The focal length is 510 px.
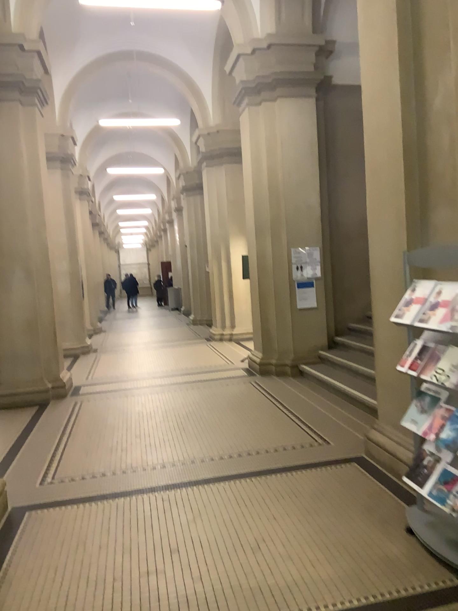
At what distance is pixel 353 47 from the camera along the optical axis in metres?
3.88

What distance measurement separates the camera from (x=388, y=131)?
350 centimetres

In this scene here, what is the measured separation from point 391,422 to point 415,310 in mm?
1491

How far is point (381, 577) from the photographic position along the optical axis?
2.47 metres

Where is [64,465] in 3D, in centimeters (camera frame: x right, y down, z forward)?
(-135, 137, 416)

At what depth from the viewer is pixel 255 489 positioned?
11.6ft

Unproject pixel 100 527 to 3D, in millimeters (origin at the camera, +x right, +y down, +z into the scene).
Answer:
(-787, 1408, 3115)

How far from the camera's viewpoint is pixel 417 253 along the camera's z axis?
9.37 ft

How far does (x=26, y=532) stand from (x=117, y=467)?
3.40ft

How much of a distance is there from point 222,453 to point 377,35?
3345 millimetres

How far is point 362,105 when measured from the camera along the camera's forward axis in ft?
11.7

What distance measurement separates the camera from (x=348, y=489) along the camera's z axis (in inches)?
136

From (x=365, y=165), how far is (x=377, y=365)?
1.54 metres

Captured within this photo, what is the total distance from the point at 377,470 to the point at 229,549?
4.69 feet

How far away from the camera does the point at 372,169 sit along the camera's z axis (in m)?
3.65

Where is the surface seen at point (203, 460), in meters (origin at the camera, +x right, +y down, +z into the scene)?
(-0.21, 1.32, 4.11)

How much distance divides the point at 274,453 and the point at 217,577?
1673 mm

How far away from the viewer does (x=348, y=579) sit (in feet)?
8.09
